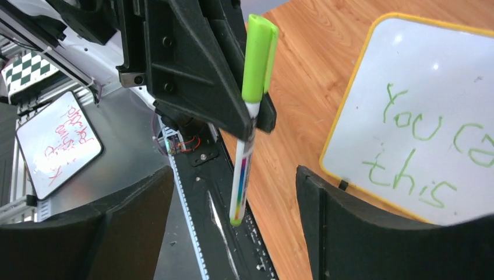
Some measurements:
pixel of the marker = (243, 157)
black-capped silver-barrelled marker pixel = Not in this picture.
